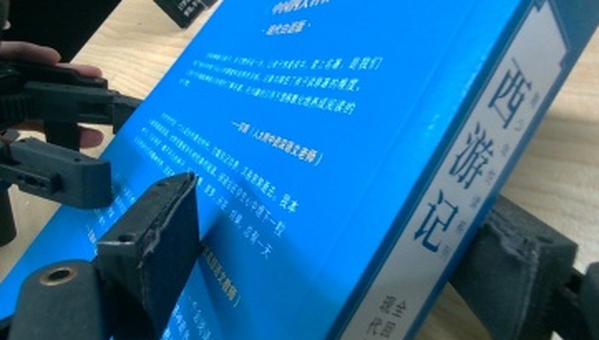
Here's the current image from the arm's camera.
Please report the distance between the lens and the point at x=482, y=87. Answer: The depth is 62 mm.
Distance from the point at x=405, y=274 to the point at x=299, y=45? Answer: Just about 72 mm.
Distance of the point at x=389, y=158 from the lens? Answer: Roughly 65 mm.
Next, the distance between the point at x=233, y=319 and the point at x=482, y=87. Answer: I get 62 mm.
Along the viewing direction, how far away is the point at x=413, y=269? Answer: 64 mm, roughly.
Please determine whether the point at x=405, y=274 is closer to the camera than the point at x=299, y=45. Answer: Yep
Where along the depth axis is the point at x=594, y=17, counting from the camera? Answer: I'd estimate 73 mm.
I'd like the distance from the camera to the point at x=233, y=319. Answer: I'd say 70 mm.
